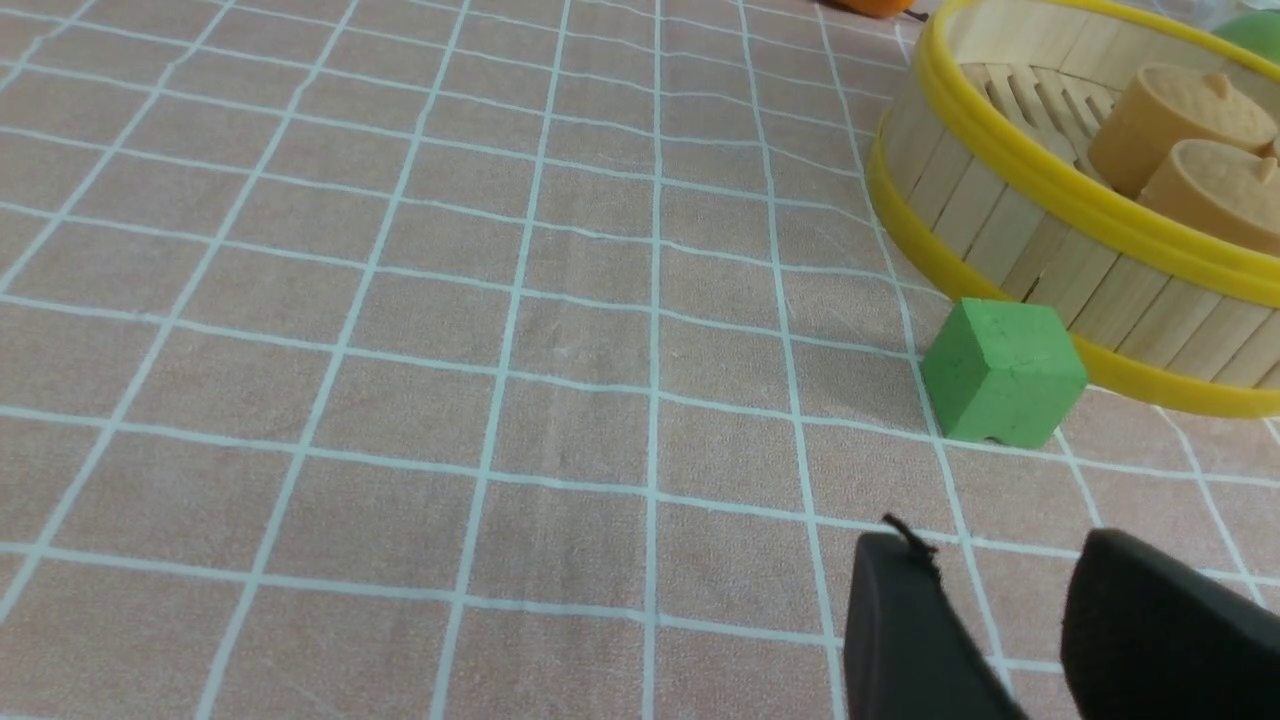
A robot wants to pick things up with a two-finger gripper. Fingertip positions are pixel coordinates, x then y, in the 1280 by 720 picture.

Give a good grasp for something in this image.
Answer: [[894, 339], [1081, 454]]

